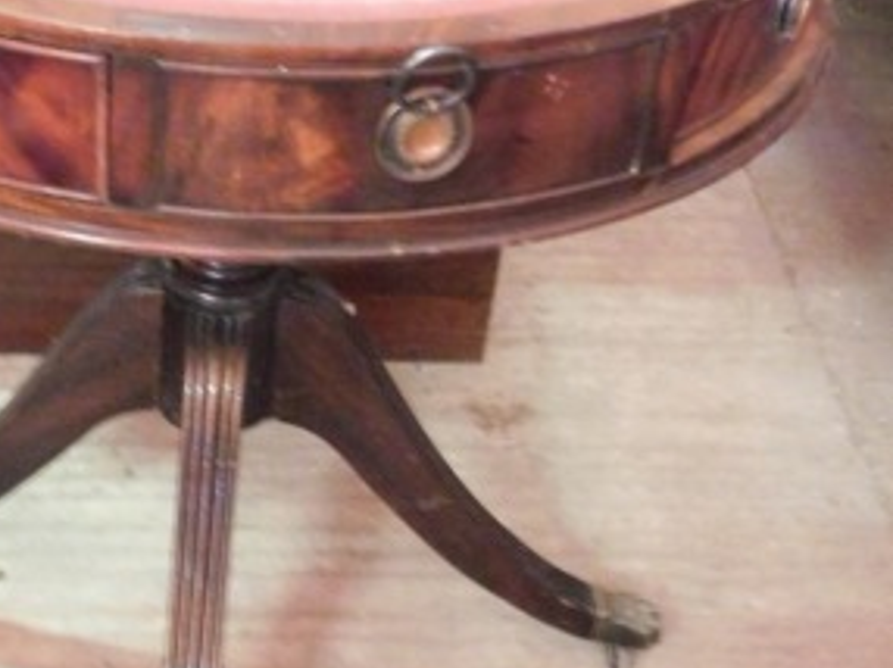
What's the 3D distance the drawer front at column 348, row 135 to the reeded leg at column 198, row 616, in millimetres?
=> approx. 499 millimetres
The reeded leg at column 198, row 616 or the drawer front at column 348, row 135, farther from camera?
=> the reeded leg
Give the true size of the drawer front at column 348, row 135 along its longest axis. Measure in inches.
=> approx. 11.2 inches
